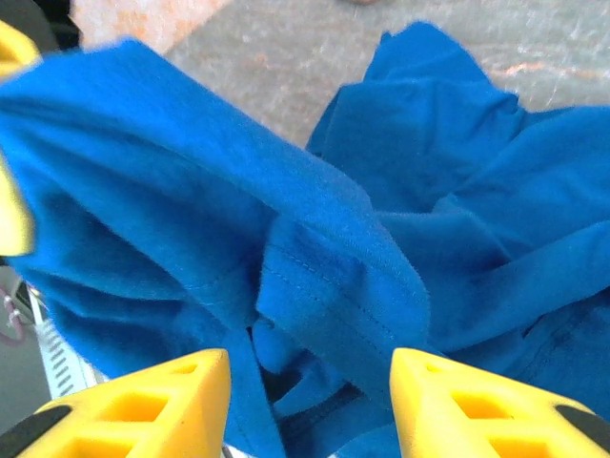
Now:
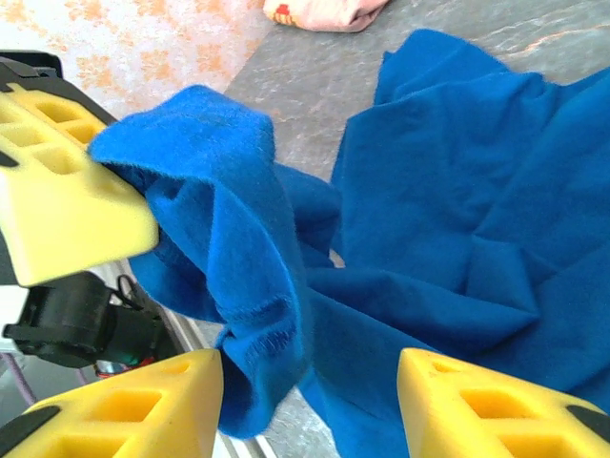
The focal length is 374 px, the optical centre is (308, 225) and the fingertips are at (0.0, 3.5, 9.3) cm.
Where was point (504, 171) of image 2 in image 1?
[467, 170]
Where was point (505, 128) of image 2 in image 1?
[478, 133]
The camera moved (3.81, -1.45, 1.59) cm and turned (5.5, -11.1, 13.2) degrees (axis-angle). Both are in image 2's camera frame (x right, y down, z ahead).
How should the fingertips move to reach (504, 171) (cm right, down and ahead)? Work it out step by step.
Match in image 1: (467, 170)
Lens distortion: small
Without the rotation = (467, 170) rotated by (-5.5, 11.1, -13.2) degrees = (543, 156)
Parallax in x = 543 - 504 = 39 px
Pixels from centre = 543 - 308 = 235 px
Depth = (focal length * move right - pixels from centre * move ahead) / parallax = (374 * 3.81 - 235 * 1.59) / 39 = (1424.94 - 373.65) / 39 = 1051.29 / 39 = 27.0 cm
Right of the camera: about 14.3 cm
Down from the camera: about -4.0 cm
Offset = (right, down, depth) - fingertips = (14.3, -4.0, 27.0) - (0.0, 3.5, 9.3) = (14.3, -7.5, 17.7) cm
Would the fingertips close on that exact spot? no
